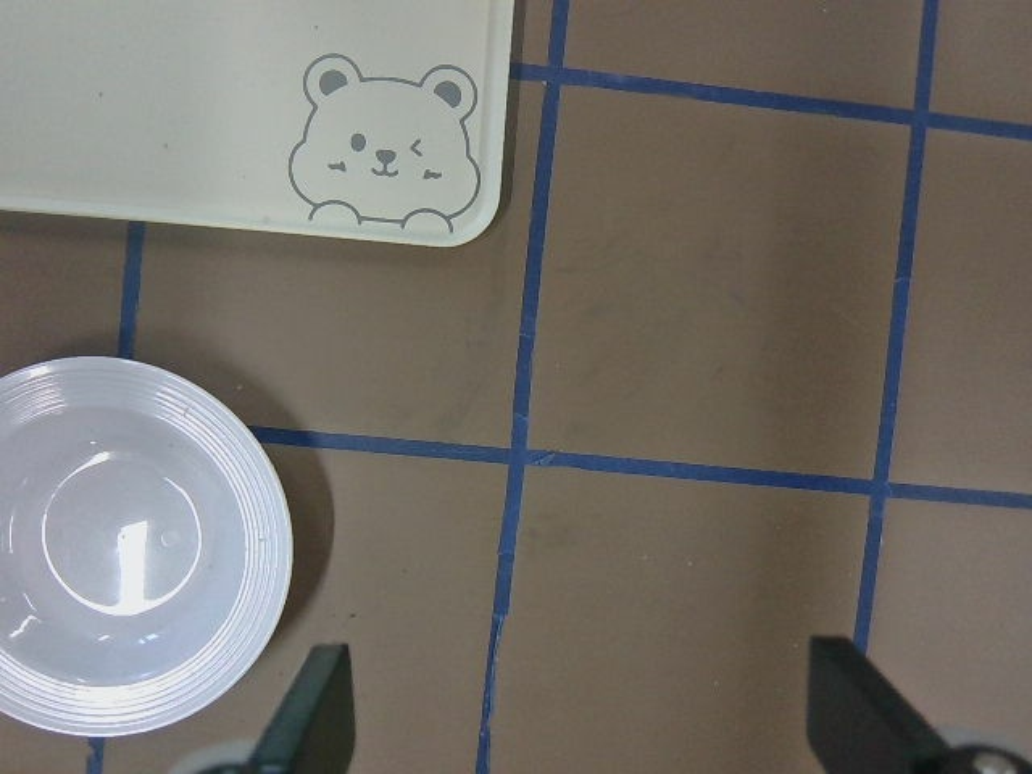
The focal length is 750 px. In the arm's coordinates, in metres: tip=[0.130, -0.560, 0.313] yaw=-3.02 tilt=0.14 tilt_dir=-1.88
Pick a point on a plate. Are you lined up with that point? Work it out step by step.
Plate: at (149, 549)
Spot straight below the gripper: (512, 486)
Gap right in the image ≈ -0.226 m
Gap up in the image ≈ -0.032 m
Image right, in the arm's axes = (cos(yaw), sin(yaw)) = (cos(-3.02), sin(-3.02)) = (-0.993, -0.121)
Image up, in the arm's axes = (-sin(yaw), cos(yaw)) = (0.121, -0.993)
Move = gap right · image right + gap up · image up = -0.226 · (-0.993, -0.121) + (-0.032) · (0.121, -0.993) = (0.221, 0.059) m
Goal = tip + move = (0.130, -0.560) + (0.221, 0.059) = (0.351, -0.501) m
Length of the move = √(0.221² + 0.059²) = 0.229 m
Lined up (within 0.02 m)? 0.229 ≥ 0.02, so no
